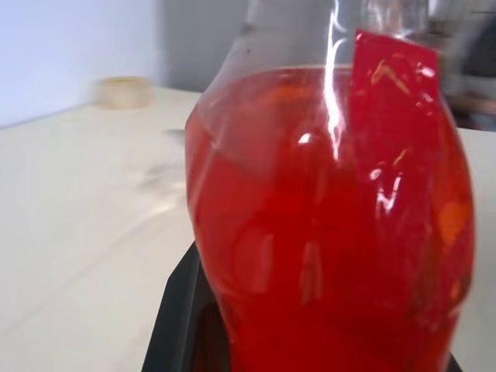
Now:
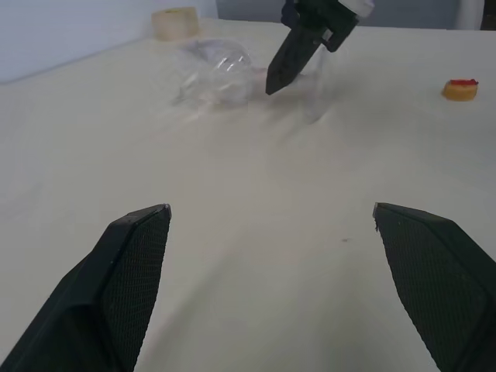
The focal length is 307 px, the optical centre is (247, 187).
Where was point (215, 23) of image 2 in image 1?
[167, 93]
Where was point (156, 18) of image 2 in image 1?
[104, 87]
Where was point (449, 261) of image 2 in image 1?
on the gripper
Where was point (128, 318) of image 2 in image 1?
on the gripper
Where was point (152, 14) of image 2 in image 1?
[99, 81]
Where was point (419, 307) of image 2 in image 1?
on the gripper
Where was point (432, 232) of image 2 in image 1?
on the gripper
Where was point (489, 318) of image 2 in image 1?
on the gripper
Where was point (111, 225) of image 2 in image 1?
on the gripper
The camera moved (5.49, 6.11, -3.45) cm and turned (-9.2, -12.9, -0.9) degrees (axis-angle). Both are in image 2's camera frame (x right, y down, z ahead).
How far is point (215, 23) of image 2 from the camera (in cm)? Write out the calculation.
In image 1: (167, 93)
Lens distortion: small
Corrected for the turn = (167, 93) rotated by (9.2, 12.9, 0.9) degrees = (237, 39)
Disparity in x = 237 - 215 = 22 px
Pixels from centre = 237 - 247 = -10 px
Depth = (focal length * move right - pixels from centre * move ahead) / disparity = (307 * 5.49 - (-10) * (-3.45)) / 22 = (1685.43 - 34.5) / 22 = 1650.93 / 22 = 75.0 cm
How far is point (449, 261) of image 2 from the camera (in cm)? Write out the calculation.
In image 1: it moves with the camera, so can't triangulate
Depth: about 6.6 cm
